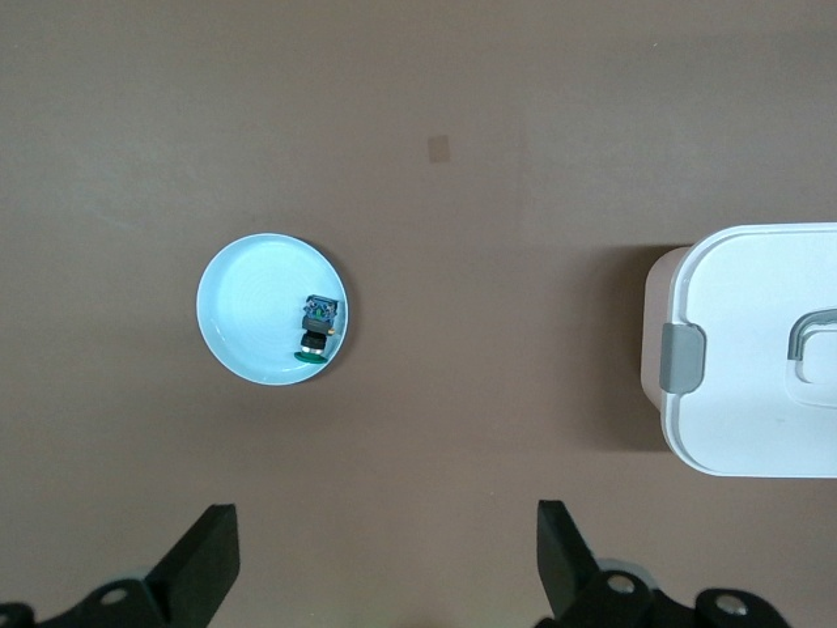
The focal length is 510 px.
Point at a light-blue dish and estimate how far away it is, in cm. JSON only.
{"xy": [254, 288], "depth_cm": 61.5}
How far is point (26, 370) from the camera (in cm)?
64.9
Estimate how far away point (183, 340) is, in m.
0.633
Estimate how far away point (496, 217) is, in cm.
59.2
